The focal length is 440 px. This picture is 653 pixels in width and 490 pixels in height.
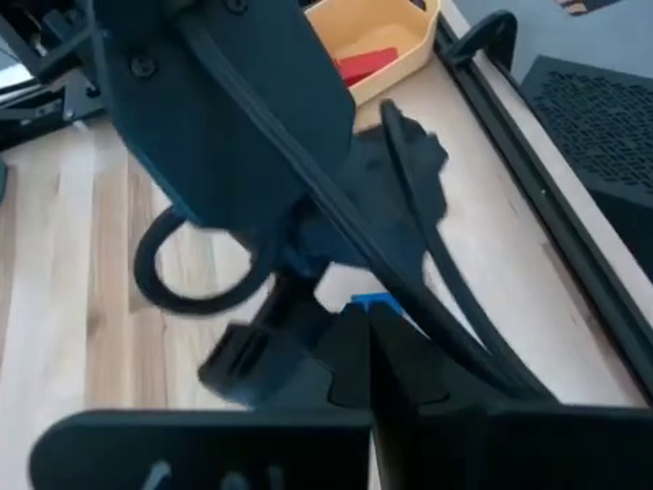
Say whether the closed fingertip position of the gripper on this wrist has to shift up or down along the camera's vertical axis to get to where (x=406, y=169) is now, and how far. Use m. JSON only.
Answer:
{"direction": "up", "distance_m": 0.050}

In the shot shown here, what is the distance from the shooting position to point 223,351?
0.205 m

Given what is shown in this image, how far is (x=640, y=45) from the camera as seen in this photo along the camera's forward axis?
1.477 m

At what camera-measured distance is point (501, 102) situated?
1.297ft

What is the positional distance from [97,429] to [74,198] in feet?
1.728

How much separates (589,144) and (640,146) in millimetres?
67

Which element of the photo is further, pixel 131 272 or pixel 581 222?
pixel 131 272

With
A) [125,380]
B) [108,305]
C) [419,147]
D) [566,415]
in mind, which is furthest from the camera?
[108,305]

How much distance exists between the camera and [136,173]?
48.2 centimetres

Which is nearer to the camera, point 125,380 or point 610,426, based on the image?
point 610,426

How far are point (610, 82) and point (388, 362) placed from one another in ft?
2.781

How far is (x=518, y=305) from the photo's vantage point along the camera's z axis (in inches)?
12.74

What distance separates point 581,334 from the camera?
30.5 cm

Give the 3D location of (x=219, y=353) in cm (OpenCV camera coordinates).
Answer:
(-5.1, 5.1, 20.7)

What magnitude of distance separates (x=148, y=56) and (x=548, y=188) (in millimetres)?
321

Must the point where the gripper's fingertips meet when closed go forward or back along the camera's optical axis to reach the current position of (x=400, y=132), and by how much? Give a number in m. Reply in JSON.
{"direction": "forward", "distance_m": 0.073}

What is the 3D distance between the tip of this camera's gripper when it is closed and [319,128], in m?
0.062

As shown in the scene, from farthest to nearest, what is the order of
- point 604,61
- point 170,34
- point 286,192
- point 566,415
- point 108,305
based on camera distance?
point 604,61 → point 108,305 → point 286,192 → point 170,34 → point 566,415

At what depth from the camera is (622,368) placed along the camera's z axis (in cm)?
28.9

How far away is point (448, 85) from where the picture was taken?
44.1cm

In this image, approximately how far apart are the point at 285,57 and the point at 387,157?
0.228 ft

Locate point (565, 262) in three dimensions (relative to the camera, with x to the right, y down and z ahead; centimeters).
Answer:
(17.9, 1.3, 33.1)

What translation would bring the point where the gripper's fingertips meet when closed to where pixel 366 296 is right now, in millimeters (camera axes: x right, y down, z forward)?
(23, 21, 239)

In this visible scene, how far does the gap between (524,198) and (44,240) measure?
0.478m

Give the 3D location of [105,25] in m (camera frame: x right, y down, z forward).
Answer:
(-0.053, -0.053, 0.104)

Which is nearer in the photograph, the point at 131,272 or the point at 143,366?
the point at 143,366

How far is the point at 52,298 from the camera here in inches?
16.67
